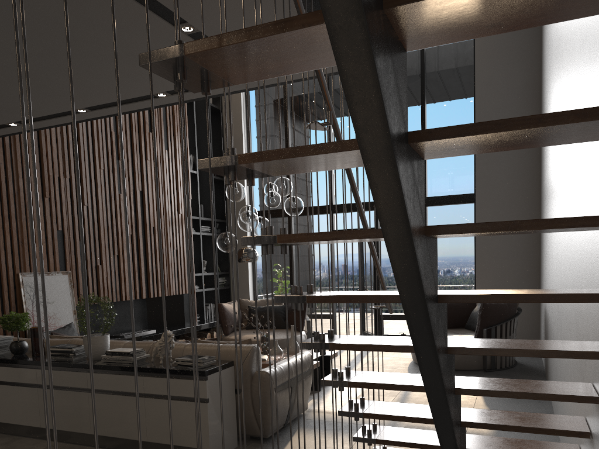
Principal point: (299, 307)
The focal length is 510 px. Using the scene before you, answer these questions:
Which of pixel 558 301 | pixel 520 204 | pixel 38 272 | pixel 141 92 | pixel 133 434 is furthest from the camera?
pixel 520 204

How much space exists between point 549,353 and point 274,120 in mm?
9037

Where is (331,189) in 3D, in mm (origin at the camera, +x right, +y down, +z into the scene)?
(592, -2194, 9505)

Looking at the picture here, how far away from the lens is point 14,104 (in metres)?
3.65

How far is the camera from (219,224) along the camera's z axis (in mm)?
10274

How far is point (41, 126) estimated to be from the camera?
4.21 meters

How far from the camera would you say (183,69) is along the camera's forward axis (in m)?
1.31

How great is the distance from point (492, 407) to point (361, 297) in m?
3.64

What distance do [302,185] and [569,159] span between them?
22.6 ft

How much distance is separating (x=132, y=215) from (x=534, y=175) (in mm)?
6185

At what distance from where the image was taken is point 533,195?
804 centimetres

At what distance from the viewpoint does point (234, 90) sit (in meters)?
3.51

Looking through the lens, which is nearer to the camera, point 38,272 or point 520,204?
point 38,272

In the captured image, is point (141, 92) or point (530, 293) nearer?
point (530, 293)

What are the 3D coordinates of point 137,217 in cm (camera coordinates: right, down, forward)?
(-240, -134, 759)

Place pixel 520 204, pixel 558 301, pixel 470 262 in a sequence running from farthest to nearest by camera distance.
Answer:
pixel 470 262, pixel 520 204, pixel 558 301

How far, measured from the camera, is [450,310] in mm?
7564

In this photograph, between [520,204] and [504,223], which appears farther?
[520,204]

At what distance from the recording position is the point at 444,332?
75.2 inches

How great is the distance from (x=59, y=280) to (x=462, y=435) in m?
5.38

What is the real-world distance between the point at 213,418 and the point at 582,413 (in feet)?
7.92

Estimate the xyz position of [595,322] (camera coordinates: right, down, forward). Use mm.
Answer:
(1244, 61, 2149)

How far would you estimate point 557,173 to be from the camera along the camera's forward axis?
440 centimetres
